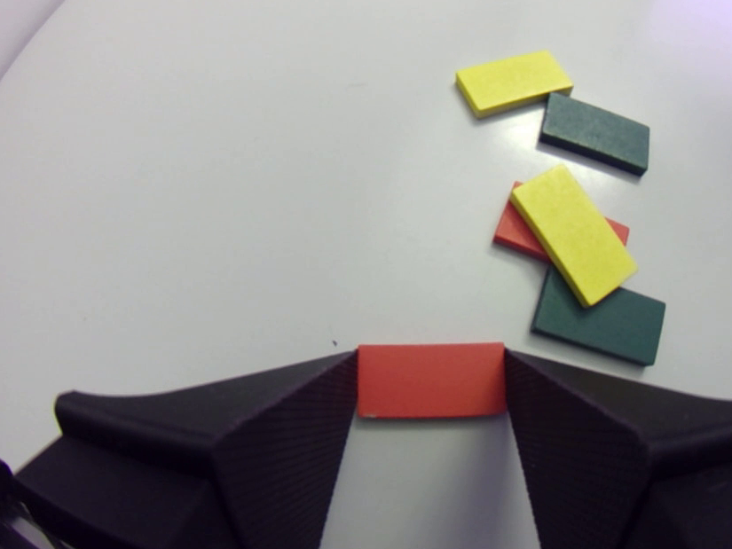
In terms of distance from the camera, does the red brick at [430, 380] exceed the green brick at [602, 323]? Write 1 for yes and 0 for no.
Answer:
1
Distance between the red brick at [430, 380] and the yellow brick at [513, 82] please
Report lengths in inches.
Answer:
approx. 4.3 inches
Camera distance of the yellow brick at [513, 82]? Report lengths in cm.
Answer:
approx. 12.8 centimetres
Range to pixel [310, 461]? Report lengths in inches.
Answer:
approx. 3.6 inches
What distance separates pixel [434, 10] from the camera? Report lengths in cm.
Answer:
approx. 15.1 centimetres
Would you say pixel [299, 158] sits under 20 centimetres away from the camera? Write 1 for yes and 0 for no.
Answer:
1
